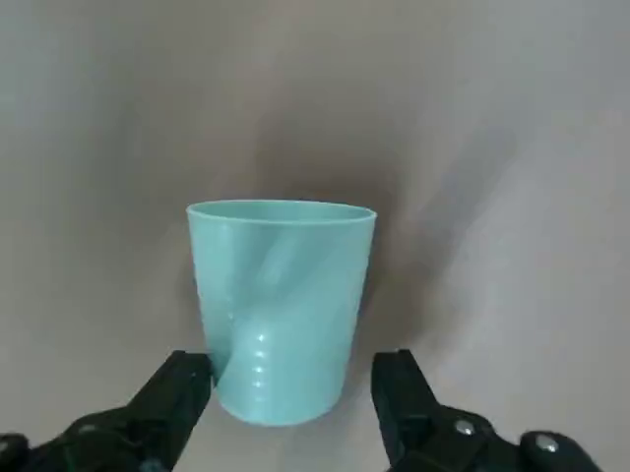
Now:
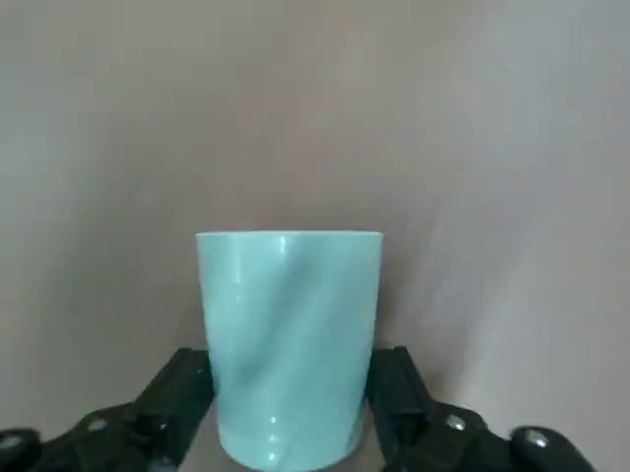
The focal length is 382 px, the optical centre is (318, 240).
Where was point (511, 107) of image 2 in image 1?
[523, 72]
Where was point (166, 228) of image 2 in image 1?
[159, 184]
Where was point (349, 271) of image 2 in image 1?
[332, 261]
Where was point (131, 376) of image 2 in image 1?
[133, 322]
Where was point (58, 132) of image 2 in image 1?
[40, 72]
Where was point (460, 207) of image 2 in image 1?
[454, 180]
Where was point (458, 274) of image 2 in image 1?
[444, 247]
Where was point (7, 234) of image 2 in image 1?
[2, 181]
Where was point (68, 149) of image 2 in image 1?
[53, 94]
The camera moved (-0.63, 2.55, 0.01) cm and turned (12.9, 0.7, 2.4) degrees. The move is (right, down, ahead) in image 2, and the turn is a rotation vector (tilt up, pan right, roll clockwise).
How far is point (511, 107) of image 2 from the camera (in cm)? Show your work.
In image 1: (523, 72)
Lens distortion: small
Without the rotation = (523, 72) rotated by (-12.9, -0.7, -2.4) degrees = (498, 160)
Parallax in y = 160 - 107 = 53 px
Pixels from centre = 160 - 240 = -80 px
Depth = (focal length * move down - pixels from centre * move ahead) / parallax = (382 * 2.55 - (-80) * 0.01) / 53 = (974.1 - (-0.8)) / 53 = 974.9 / 53 = 18.4 cm
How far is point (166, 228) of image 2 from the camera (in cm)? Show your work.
In image 1: (159, 184)
Lens distortion: small
Without the rotation = (159, 184) rotated by (-12.9, -0.7, -2.4) degrees = (154, 277)
Parallax in y = 277 - 228 = 49 px
Pixels from centre = 277 - 240 = 37 px
Depth = (focal length * move down - pixels from centre * move ahead) / parallax = (382 * 2.55 - 37 * 0.01) / 49 = (974.1 - 0.37) / 49 = 973.73 / 49 = 19.9 cm
